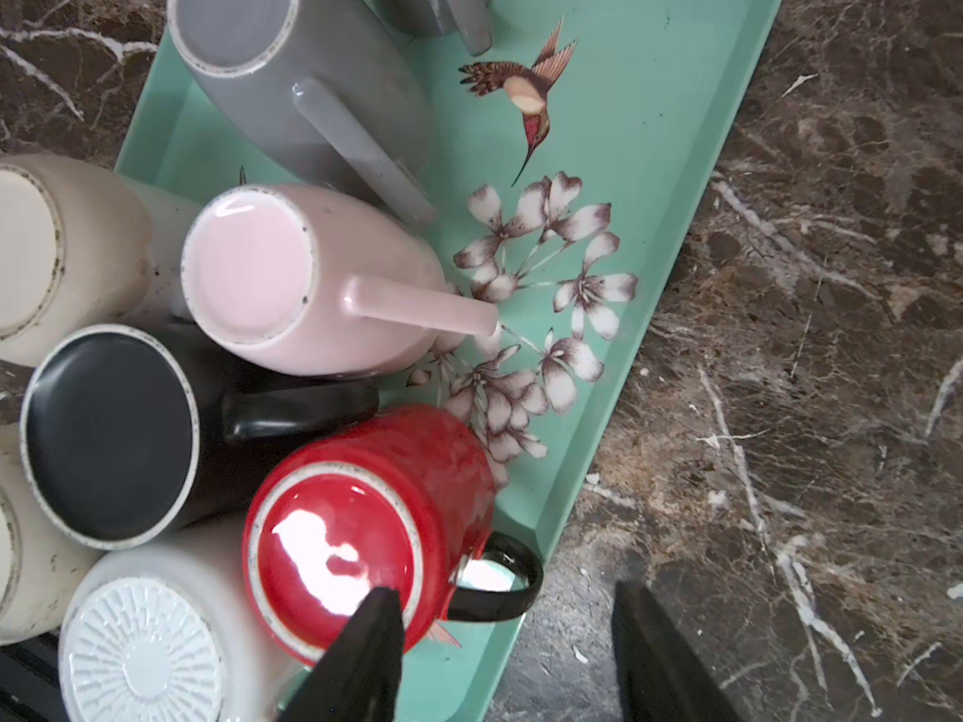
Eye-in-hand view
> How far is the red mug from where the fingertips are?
It measures 3.6 in.
